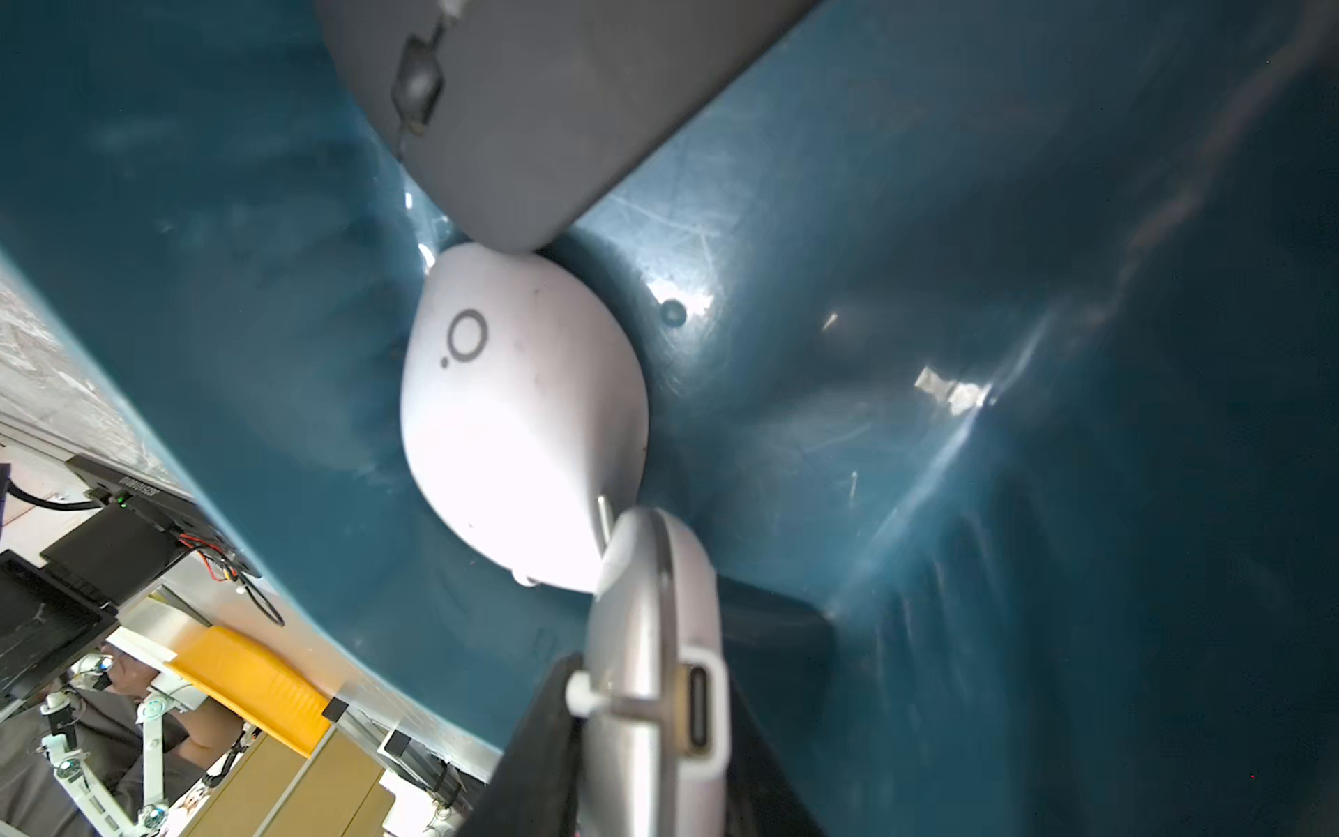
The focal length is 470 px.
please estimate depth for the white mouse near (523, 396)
Roughly 0.098 m from the viewpoint.
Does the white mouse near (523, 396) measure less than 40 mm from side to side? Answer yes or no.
no
